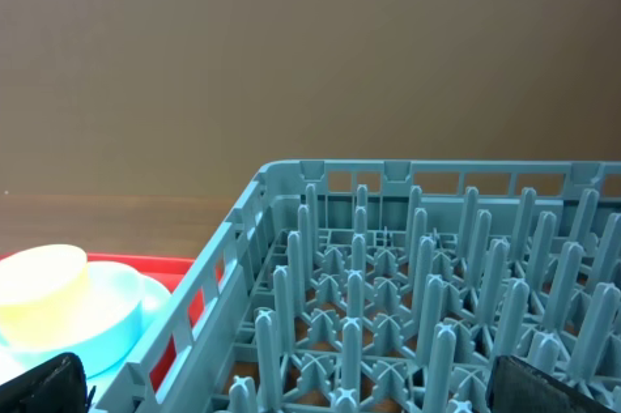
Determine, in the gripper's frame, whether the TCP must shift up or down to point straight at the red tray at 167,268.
down
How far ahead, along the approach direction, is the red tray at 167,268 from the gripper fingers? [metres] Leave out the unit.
0.331
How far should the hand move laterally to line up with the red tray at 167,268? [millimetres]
135 left
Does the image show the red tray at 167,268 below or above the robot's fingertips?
above
